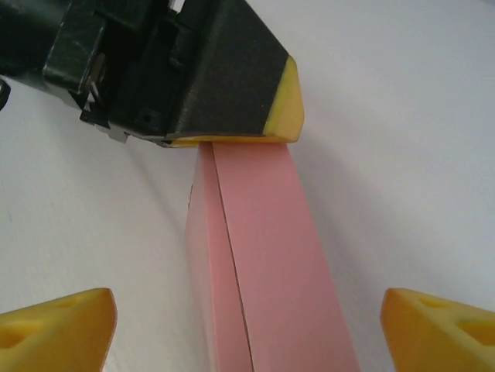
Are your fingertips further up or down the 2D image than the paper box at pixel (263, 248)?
down
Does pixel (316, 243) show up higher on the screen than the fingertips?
yes
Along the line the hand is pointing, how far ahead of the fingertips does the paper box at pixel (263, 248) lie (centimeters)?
2.0 cm
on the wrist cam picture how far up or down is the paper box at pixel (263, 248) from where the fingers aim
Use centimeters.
up: 0.5 cm
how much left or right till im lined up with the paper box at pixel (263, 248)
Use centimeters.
right: 0.4 cm
